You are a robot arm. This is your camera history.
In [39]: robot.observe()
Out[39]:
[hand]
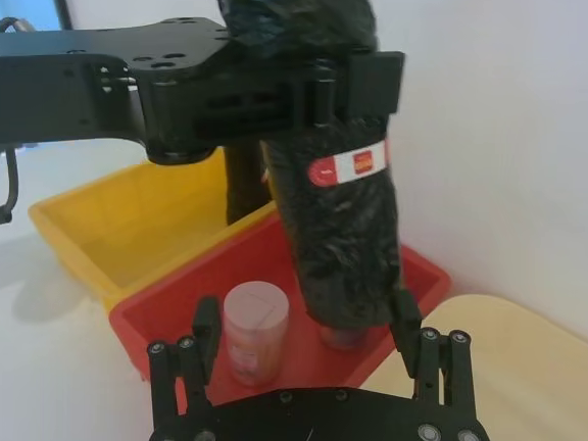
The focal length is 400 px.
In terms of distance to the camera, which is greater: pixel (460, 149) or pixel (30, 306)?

pixel (30, 306)

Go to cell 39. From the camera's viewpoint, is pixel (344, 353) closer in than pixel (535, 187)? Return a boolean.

False

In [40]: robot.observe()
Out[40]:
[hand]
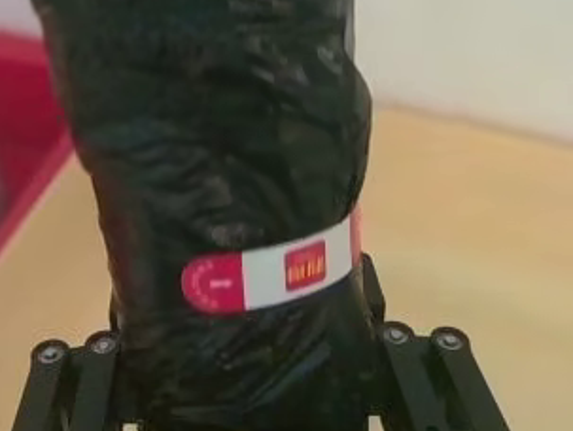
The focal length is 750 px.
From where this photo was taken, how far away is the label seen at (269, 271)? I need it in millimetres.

115

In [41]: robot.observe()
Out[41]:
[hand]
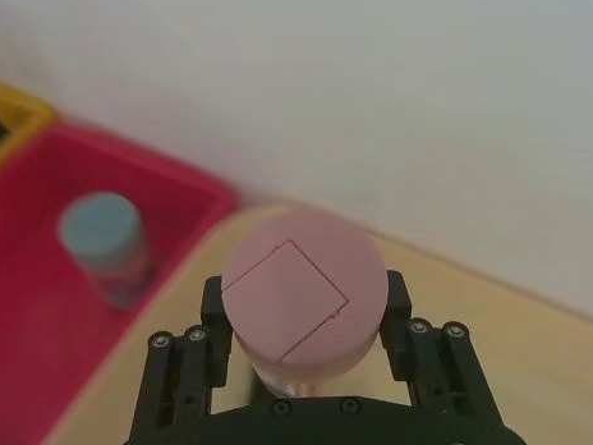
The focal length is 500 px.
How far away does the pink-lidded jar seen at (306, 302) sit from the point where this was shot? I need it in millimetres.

155

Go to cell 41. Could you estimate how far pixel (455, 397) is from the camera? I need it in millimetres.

135

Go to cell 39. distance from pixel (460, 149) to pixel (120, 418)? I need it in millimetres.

344

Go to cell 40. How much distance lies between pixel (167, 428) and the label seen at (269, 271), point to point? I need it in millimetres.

41

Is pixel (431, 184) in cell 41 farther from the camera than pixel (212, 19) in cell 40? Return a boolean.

True

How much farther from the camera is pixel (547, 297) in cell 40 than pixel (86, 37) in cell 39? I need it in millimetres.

187

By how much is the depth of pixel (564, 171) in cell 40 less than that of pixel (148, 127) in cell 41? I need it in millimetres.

85

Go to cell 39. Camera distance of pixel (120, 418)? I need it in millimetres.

312

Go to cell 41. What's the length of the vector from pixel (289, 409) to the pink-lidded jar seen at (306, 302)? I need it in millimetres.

42

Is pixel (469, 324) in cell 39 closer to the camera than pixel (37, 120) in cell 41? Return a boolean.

True

